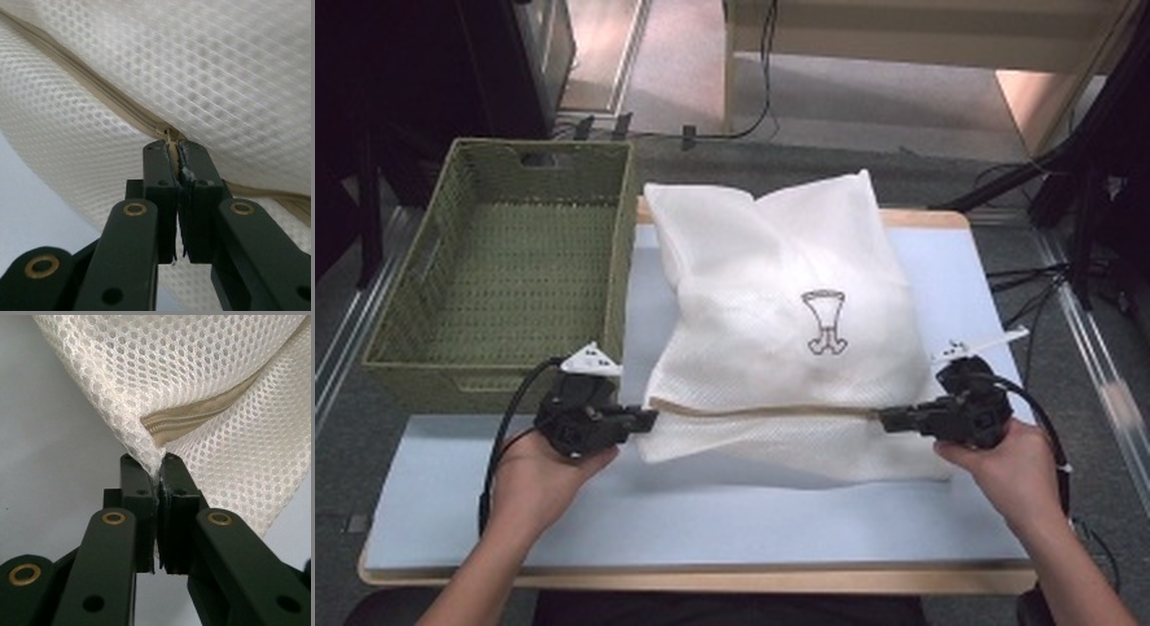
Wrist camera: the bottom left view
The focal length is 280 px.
Q1. When you look at this picture and think about how far things are from the camera, which would you say is nearer, point 213,605 or point 155,402?
A1. Point 213,605

Q2. How far is point 25,476 from where the picture was taken?
A2. 15.4 centimeters

Q3. Quick one: depth of point 52,375?
A3. 18.4 centimeters

Q4. I need to know: is point 175,516 over 4 centimeters from the camera?
A4. Yes

Q5. What is the Euclidean distance between point 213,605 and point 175,516?
A5. 2.4 centimeters

Q6. Depth to point 211,439, please.
A6. 17.1 centimeters

